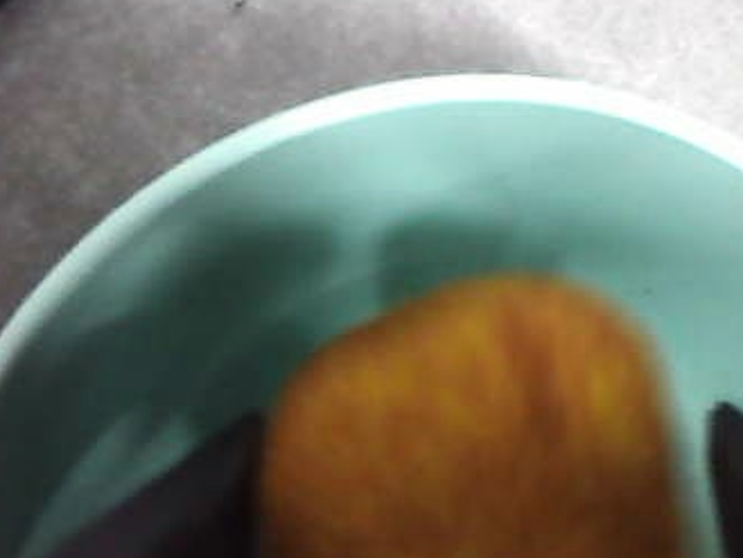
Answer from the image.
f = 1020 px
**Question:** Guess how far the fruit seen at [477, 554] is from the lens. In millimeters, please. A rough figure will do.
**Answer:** 100

